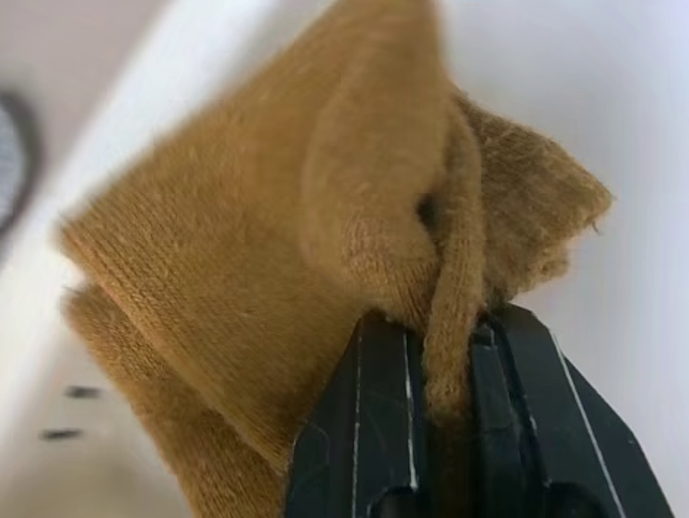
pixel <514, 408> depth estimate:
64 mm
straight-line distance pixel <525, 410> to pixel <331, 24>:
70 mm
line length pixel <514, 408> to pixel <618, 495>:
13 mm
